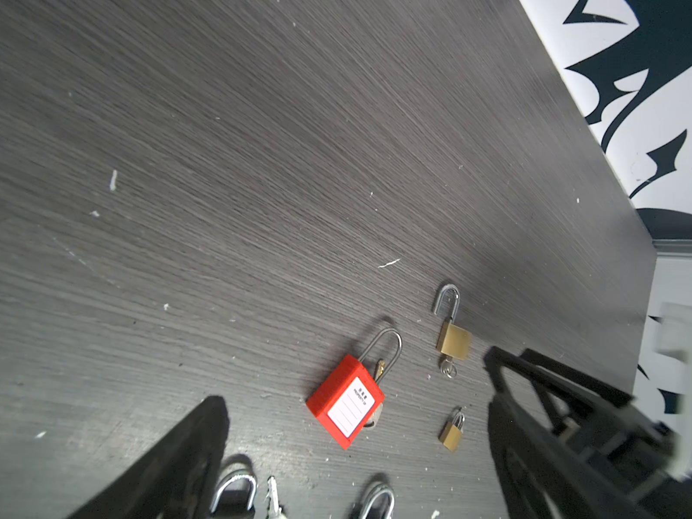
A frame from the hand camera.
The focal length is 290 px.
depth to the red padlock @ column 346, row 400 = 8.2 inches
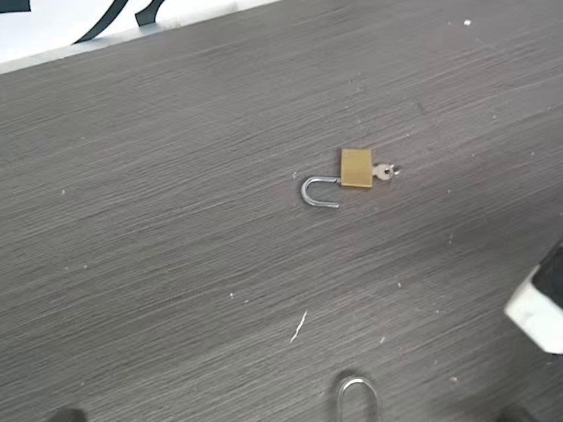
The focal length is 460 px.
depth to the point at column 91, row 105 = 17.8 inches
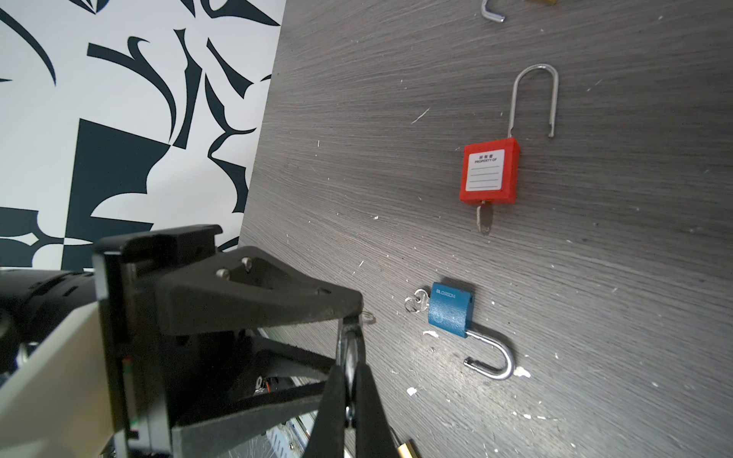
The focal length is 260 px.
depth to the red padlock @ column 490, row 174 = 8.1 inches
